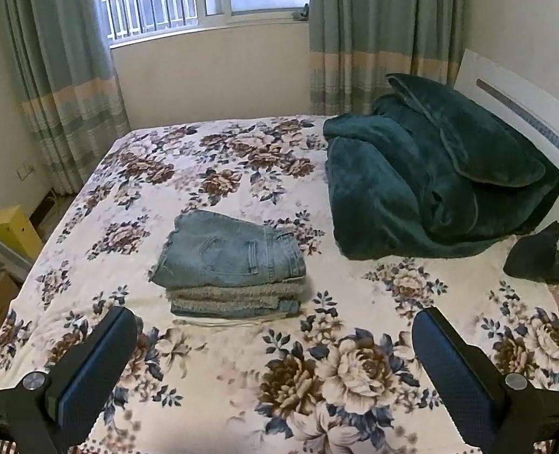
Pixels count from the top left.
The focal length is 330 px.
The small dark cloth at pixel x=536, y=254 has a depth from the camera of 0.85 m.
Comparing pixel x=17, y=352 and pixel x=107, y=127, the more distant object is pixel x=107, y=127.
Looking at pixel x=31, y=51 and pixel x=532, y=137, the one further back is pixel x=31, y=51.
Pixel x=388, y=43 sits 1.59 m from the camera.
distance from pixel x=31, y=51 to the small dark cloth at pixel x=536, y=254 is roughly 2.80 m
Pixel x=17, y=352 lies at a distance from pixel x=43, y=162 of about 1.92 m.
